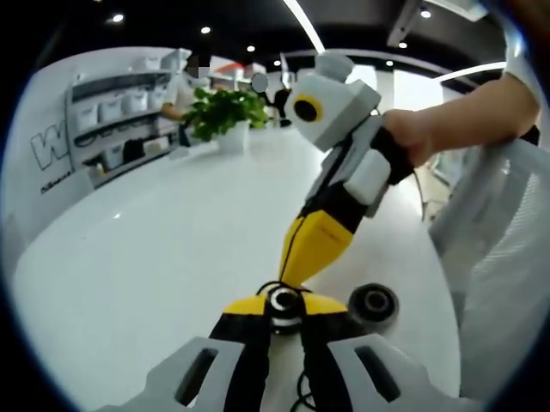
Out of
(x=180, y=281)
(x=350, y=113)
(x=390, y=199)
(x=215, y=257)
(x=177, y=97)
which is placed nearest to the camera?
(x=350, y=113)

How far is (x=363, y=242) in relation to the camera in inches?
7.78

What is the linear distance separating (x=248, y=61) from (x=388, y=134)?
496.9cm

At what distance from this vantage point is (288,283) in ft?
0.355

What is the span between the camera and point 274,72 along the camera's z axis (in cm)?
408.3

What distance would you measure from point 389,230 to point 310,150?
0.520 meters

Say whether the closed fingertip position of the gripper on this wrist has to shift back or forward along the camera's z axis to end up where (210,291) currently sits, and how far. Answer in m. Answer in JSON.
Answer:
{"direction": "forward", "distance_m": 0.034}

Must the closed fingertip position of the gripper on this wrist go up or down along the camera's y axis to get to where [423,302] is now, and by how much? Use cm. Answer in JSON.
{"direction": "down", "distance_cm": 2.5}

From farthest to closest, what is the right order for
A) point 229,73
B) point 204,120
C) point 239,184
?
point 229,73
point 204,120
point 239,184

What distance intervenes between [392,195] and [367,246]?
0.576 feet

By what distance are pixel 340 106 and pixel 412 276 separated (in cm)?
17.3

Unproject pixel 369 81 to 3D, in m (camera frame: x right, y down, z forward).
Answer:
(2.314, -3.411, 3.485)

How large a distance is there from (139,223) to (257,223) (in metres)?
0.227

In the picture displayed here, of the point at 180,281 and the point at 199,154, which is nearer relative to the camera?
the point at 180,281

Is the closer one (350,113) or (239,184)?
(350,113)

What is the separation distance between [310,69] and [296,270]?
5.566 meters

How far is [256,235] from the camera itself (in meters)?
0.223

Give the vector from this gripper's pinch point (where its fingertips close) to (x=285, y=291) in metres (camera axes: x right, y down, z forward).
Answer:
(0.000, 0.000, 0.008)

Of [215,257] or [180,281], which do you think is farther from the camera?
[215,257]

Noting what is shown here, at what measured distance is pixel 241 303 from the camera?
0.092 m

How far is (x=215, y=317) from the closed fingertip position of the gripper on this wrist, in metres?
0.065

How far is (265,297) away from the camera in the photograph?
10.4cm

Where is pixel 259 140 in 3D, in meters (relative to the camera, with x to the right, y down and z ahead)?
(-0.129, -0.419, 1.024)

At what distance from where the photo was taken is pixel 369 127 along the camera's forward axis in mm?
115

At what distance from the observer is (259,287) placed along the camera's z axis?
154 mm

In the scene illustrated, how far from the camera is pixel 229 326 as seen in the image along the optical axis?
0.227 feet

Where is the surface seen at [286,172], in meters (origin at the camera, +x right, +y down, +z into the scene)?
(0.014, -0.091, 0.433)
